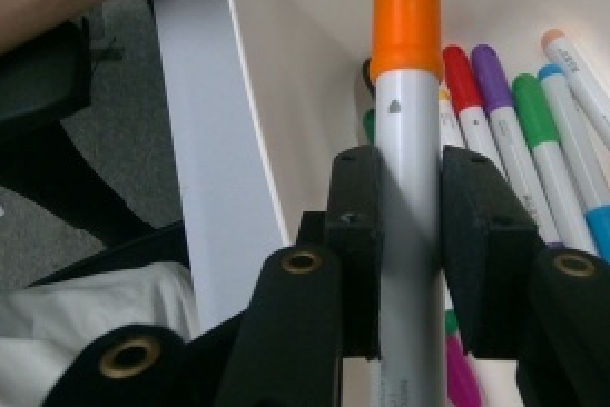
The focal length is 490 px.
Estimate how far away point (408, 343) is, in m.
0.088
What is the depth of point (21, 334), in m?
0.378
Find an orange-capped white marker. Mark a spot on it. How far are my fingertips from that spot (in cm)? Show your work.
Where the fingertips would meet: pixel (398, 177), depth: about 11.2 cm
Orange-capped white marker: pixel (408, 381), depth: about 8.7 cm
Forward = object depth - fingertip depth = 8.7 - 11.2 = -2.5 cm
Right of the fingertips: about 0.0 cm
Down from the fingertips: about 3.5 cm
Total distance = sqrt(forward^2 + right^2 + down^2) = sqrt((-2.5)^2 + 0.0^2 + 3.5^2) = 4.3 cm
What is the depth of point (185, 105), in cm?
33.8
